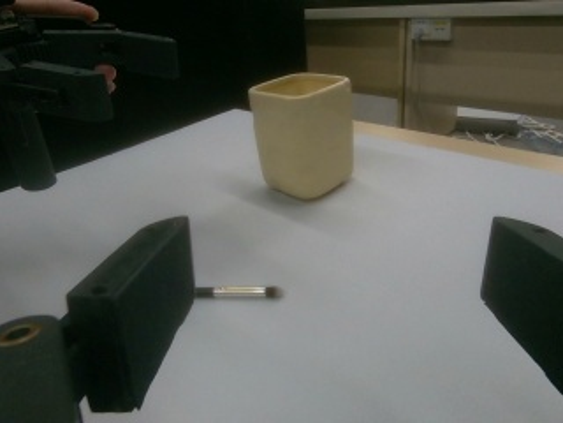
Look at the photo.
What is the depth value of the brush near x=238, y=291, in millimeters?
around 297mm
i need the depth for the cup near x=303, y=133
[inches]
around 14.0in
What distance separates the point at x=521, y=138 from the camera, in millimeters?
around 1880mm
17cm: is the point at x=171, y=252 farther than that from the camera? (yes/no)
no
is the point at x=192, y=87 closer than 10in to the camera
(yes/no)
no
